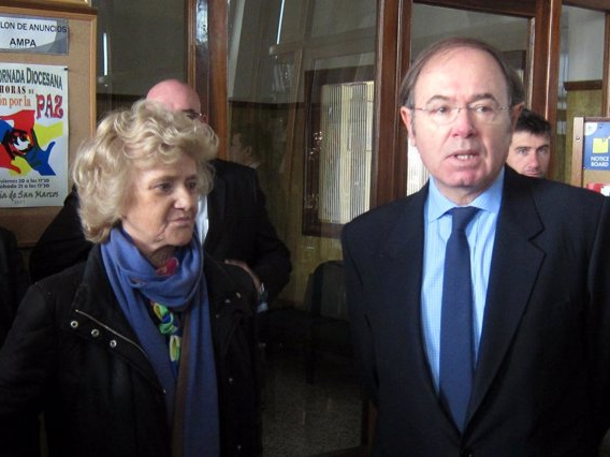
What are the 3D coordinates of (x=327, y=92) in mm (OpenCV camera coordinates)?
(101, -623, 3655)

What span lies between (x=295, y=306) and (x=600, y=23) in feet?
8.72

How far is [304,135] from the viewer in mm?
3626

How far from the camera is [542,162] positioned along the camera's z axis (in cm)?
312

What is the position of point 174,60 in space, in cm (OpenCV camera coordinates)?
(-51, -66, 315)

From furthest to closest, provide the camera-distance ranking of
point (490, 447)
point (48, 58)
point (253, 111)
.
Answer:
point (253, 111) > point (48, 58) > point (490, 447)

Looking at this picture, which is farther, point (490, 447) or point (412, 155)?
point (412, 155)

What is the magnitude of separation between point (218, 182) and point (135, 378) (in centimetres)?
126

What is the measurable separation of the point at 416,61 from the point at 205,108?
4.90 feet

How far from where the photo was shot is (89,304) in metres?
1.74

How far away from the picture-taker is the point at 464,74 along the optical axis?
1.75 meters

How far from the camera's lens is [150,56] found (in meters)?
3.08

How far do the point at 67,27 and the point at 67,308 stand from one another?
1.43m

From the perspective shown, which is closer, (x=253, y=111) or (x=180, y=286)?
(x=180, y=286)

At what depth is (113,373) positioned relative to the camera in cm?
174

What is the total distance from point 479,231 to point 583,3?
3.29 meters

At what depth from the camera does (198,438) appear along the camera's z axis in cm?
183

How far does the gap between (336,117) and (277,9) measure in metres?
0.56

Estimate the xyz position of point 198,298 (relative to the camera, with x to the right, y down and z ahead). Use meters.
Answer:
(-0.25, 0.17, 1.89)

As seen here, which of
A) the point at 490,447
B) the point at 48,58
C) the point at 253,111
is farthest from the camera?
the point at 253,111

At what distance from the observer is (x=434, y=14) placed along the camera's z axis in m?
3.87

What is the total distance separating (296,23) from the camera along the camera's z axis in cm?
352

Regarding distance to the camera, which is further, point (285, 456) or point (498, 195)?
point (285, 456)
